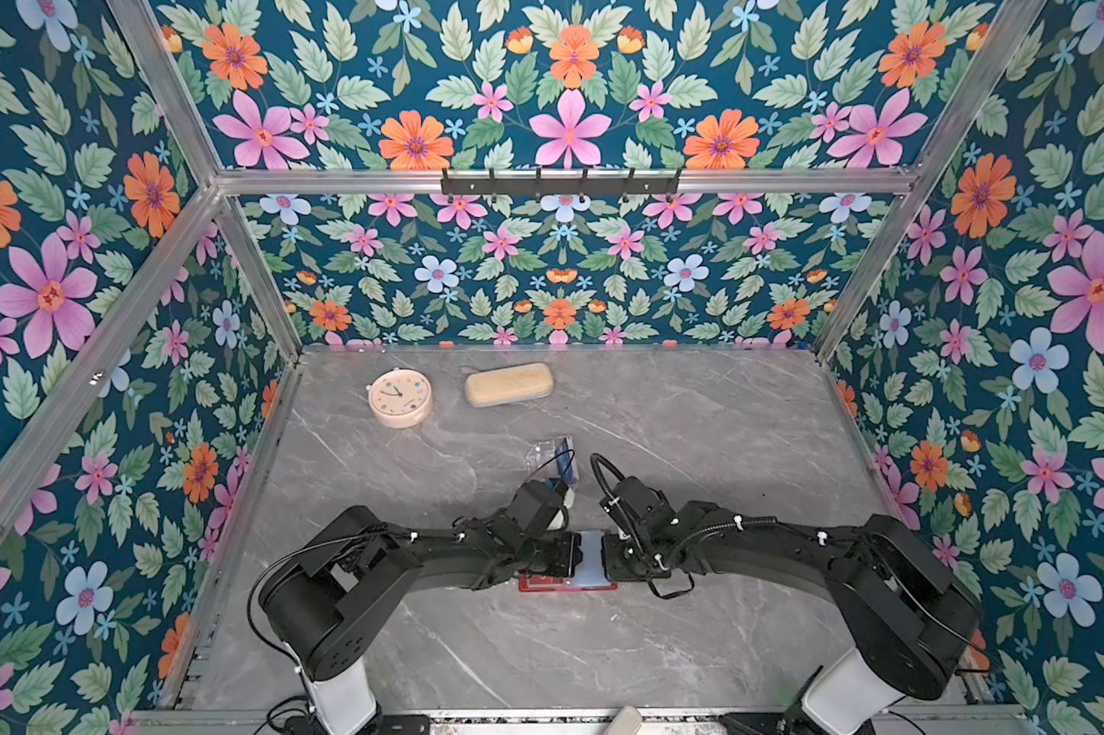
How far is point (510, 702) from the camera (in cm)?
79.8
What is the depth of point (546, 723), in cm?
78.7
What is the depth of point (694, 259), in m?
1.095
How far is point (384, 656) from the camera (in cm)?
83.9
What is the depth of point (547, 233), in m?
1.056
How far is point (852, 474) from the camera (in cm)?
103.1
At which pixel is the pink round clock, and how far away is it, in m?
(400, 398), 1.116 m
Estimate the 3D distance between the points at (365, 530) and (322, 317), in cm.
81.7
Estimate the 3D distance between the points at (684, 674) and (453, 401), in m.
0.642
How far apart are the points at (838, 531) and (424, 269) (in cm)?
86.3
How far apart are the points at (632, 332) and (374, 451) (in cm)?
60.8
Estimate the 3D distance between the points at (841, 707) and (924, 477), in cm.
55.0
